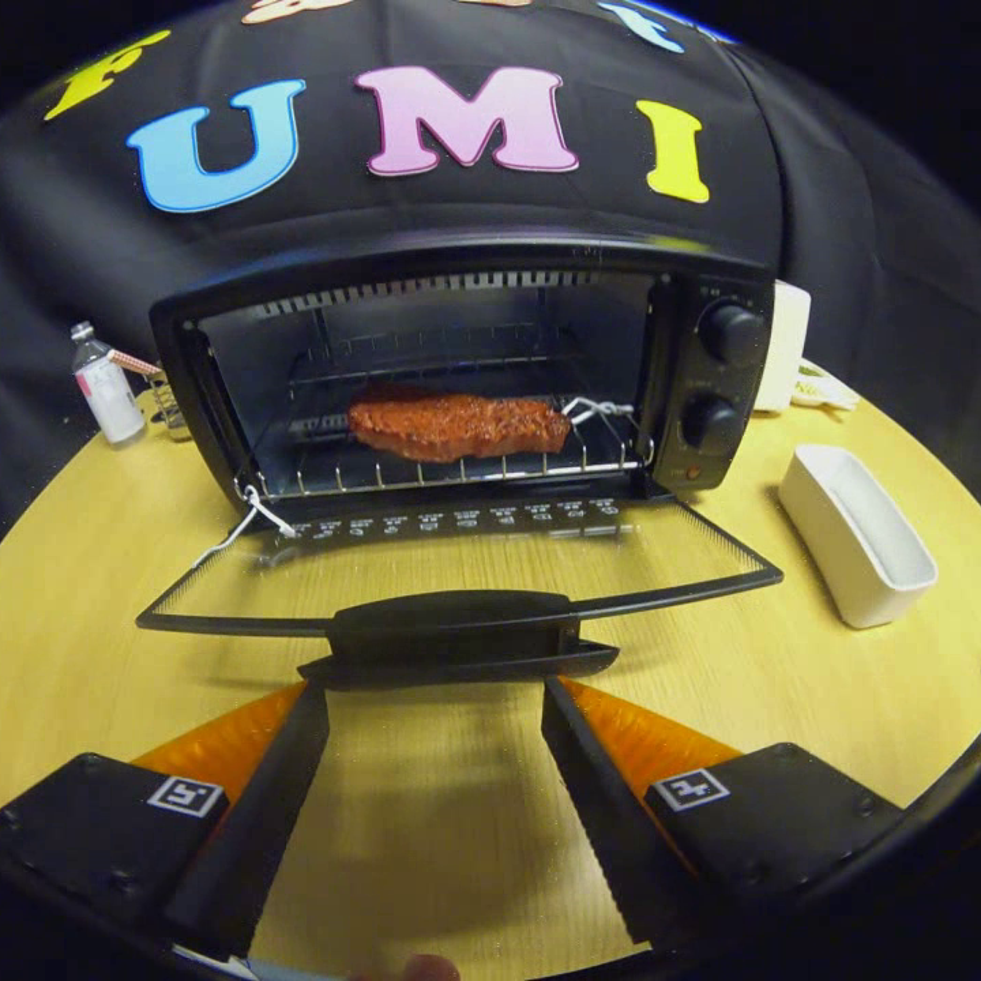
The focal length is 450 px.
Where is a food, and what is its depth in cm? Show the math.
Pixel: (424, 424)
Edges: (348, 415), (565, 441)
Span in pixels = sqrt((565 - 348)**2 + (441 - 415)**2) = 219 px
Actual span ~ 12.8 cm
Depth = focal length * actual span / span in pixels = 450 * 12.8 / 219 = 26.3 cm
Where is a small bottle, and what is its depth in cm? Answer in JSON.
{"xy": [104, 383], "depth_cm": 43.0}
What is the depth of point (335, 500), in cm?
28.5
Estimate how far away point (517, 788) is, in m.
0.148
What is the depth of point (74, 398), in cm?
65.6
